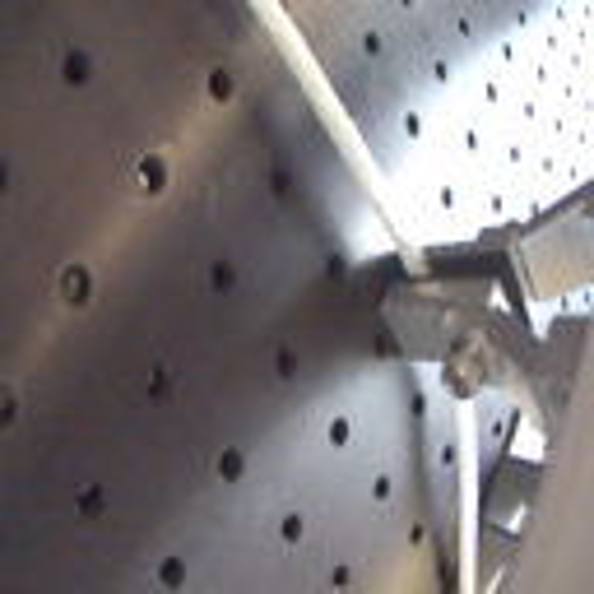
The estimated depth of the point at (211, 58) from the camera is 5 in.
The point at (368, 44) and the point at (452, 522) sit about 5 in from each other.
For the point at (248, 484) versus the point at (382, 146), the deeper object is the point at (382, 146).
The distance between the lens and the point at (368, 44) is 6 in.
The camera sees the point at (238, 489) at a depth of 5 in.
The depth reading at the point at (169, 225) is 4 in.
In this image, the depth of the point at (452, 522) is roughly 7 in.
